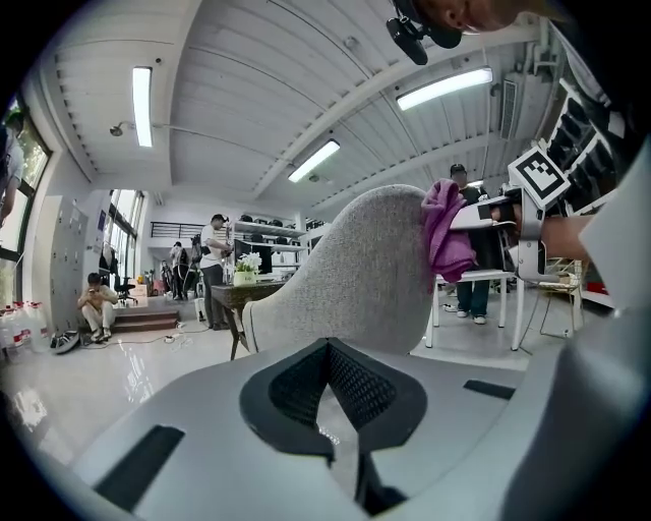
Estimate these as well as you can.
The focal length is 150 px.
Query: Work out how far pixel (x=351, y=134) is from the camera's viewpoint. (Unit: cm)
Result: 213.1 centimetres.
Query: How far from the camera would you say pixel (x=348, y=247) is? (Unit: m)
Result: 0.182 metres from the camera.
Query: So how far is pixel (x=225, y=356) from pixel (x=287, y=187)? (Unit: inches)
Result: The distance is about 145.2 inches.
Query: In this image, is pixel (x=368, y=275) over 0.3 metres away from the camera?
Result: no
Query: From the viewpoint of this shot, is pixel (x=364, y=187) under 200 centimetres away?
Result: no
